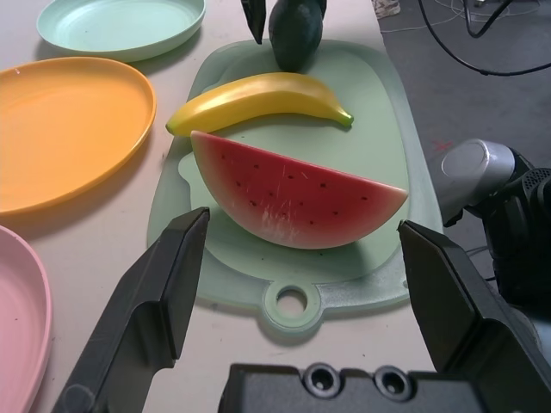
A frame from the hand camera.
less depth (the surface at (90,251) vs the surface at (7,164)) ... the surface at (90,251)
the surface at (394,17) compared to the surface at (302,98), nearer ... the surface at (302,98)
depth of the surface at (188,128) ... 26.2 centimeters
the surface at (493,58) depth estimate ... 165.8 centimeters
the surface at (456,56) camera depth ... 169.3 centimeters
Euclidean the surface at (90,251)–the surface at (188,128) ... 11.3 centimeters
est. distance the surface at (7,164) to the surface at (394,17) ... 219.8 centimeters
